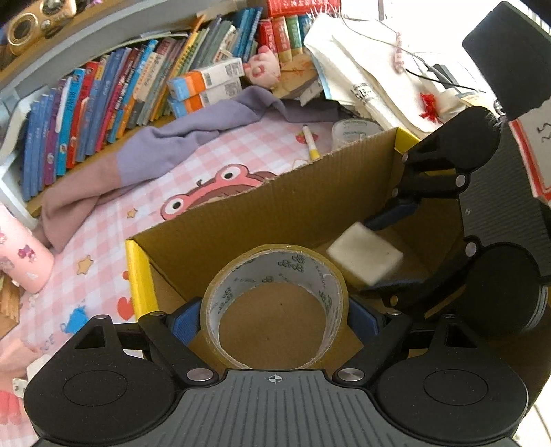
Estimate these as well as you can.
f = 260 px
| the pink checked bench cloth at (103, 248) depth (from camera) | 0.31 m |
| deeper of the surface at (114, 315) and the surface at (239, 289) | the surface at (114, 315) |
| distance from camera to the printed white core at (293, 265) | 0.16 m |
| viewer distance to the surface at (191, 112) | 0.43 m |
